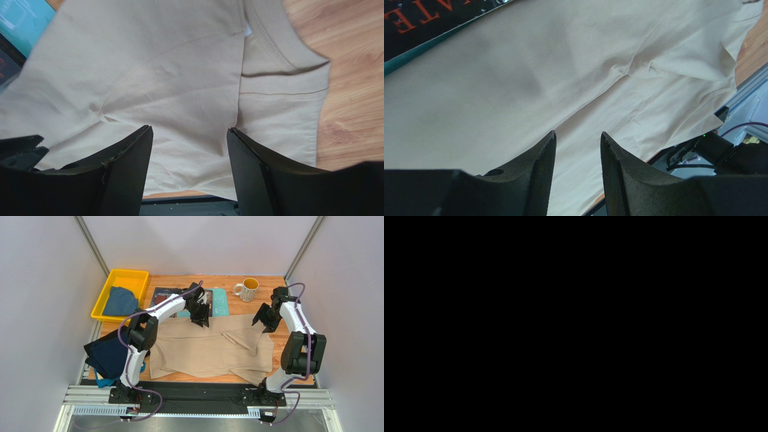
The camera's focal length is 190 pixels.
(1) Please estimate the fingertips' distance from the collar at (279, 50). Report lengths in centimeters. A rough figure will do. Reply in plain English.
Solution: 12 cm in a straight line.
